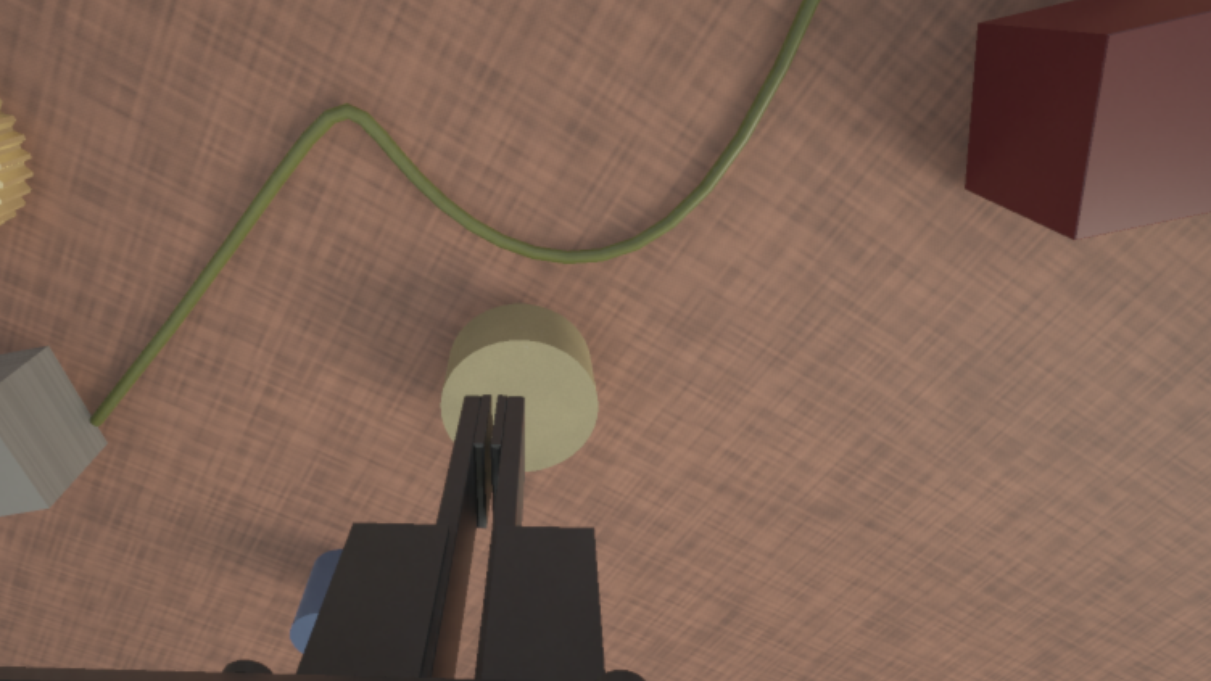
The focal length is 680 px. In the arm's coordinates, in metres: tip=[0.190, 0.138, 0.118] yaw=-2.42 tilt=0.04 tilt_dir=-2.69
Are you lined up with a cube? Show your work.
Cube: at (1100, 110)
Spot straight below the gripper: (507, 236)
Offset right in the image: about 0.149 m
Offset up in the image: about 0.050 m
Image right, in the arm's axes = (cos(yaw), sin(yaw)) = (cos(-2.42), sin(-2.42)) = (-0.751, -0.661)
Image up, in the arm's axes = (-sin(yaw), cos(yaw)) = (0.661, -0.751)
Move = offset right * image right + offset up * image up = 0.149 * (-0.751, -0.661) + 0.050 * (0.661, -0.751) = (-0.079, -0.136) m
Goal = tip + move = (0.190, 0.138) + (-0.079, -0.136) = (0.111, 0.002) m
Distance to move = sqrt((-0.079)^2 + (-0.136)^2) = 0.157 m
Lined up (within 0.02 m)? 0.157 >= 0.02, so no
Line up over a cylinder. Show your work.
Cylinder: at (530, 369)
Spot straight below the gripper: (507, 236)
Offset right in the image: about 0.008 m
Offset up in the image: about -0.038 m
Image right, in the arm's axes = (cos(yaw), sin(yaw)) = (cos(-2.42), sin(-2.42)) = (-0.751, -0.661)
Image up, in the arm's axes = (-sin(yaw), cos(yaw)) = (0.661, -0.751)
Move = offset right * image right + offset up * image up = 0.008 * (-0.751, -0.661) + (-0.038) * (0.661, -0.751) = (-0.031, 0.023) m
Goal = tip + move = (0.190, 0.138) + (-0.031, 0.023) = (0.159, 0.161) m
Distance to move = sqrt((-0.031)^2 + 0.023^2) = 0.039 m
Lined up to begin with (within 0.02 m)? 0.039 >= 0.02, so no
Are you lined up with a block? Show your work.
Block: at (2, 433)
Spot straight below the gripper: (507, 236)
Offset right in the image: about -0.170 m
Offset up in the image: about -0.057 m
Image right, in the arm's axes = (cos(yaw), sin(yaw)) = (cos(-2.42), sin(-2.42)) = (-0.751, -0.661)
Image up, in the arm's axes = (-sin(yaw), cos(yaw)) = (0.661, -0.751)
Move = offset right * image right + offset up * image up = -0.170 * (-0.751, -0.661) + (-0.057) * (0.661, -0.751) = (0.090, 0.155) m
Goal = tip + move = (0.190, 0.138) + (0.090, 0.155) = (0.280, 0.293) m
Distance to move = sqrt(0.090^2 + 0.155^2) = 0.179 m
Lined up (within 0.02 m)? 0.179 >= 0.02, so no
